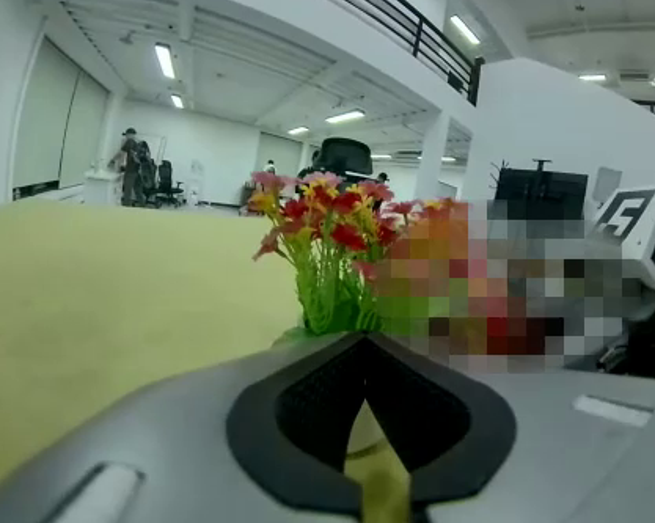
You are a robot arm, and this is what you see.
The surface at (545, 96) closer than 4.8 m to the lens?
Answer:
yes
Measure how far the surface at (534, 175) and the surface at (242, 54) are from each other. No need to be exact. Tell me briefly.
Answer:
~4.4 m
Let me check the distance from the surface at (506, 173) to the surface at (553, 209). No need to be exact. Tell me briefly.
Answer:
0.8 m or so.
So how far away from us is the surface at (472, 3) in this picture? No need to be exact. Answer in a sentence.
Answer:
The camera is 2.3 m from the surface at (472, 3).
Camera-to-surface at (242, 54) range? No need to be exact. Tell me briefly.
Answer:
Looks like 2.5 m.
